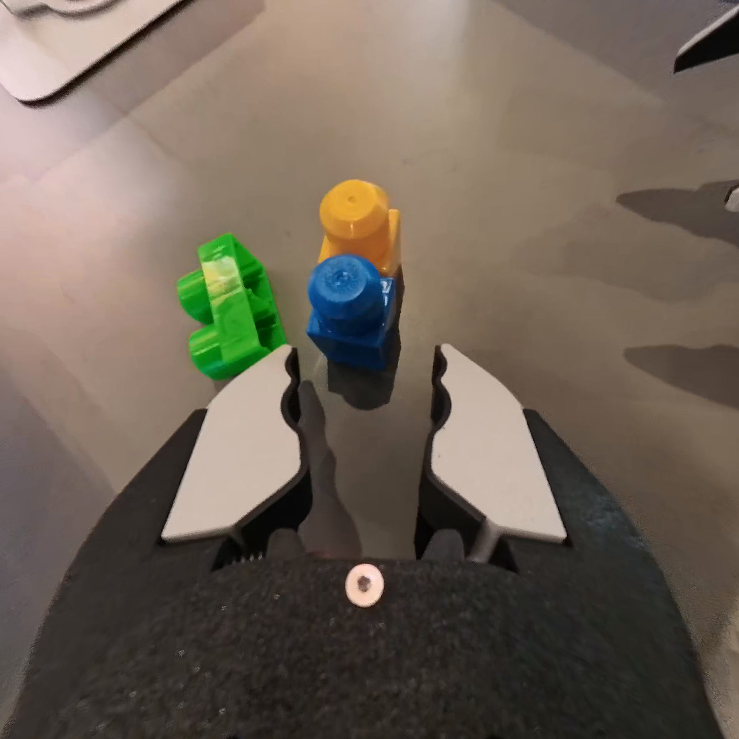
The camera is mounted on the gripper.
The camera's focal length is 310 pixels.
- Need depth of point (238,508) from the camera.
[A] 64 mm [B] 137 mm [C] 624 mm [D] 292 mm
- A
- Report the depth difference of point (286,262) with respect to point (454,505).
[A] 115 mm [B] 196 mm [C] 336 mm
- A
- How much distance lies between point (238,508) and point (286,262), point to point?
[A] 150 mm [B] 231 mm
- A
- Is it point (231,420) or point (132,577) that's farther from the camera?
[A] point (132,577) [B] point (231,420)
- B
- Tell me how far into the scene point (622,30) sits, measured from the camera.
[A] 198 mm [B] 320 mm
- A
